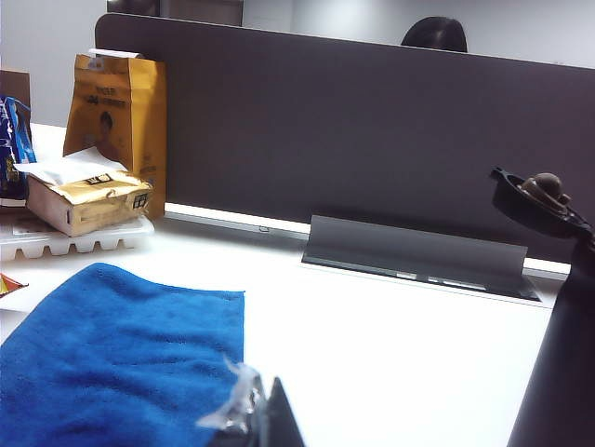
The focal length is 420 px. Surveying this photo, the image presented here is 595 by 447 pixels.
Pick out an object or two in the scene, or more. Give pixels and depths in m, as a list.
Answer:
- blue cloth (112, 364): 0.393 m

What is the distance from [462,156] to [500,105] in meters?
0.097

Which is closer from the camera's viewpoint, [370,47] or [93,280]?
[93,280]

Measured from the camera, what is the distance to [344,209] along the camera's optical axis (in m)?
0.775

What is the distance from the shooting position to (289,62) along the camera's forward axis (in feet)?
2.320

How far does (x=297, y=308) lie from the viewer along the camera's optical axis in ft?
1.774

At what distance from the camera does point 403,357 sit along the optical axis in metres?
0.468

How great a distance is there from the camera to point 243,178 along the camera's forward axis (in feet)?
2.573

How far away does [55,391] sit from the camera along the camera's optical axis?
0.354m

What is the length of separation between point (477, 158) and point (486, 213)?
0.099 m

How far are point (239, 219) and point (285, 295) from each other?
11.34 inches

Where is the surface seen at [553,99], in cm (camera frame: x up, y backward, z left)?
(19.7, -66.8, -39.1)

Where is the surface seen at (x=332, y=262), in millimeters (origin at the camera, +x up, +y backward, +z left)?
(-62, -694, -44)

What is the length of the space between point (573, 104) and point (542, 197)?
50.0 centimetres

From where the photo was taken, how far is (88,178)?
61.7 cm

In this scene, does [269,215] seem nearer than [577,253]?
No

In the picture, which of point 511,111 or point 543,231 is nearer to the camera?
point 543,231

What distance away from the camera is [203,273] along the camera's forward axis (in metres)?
0.606
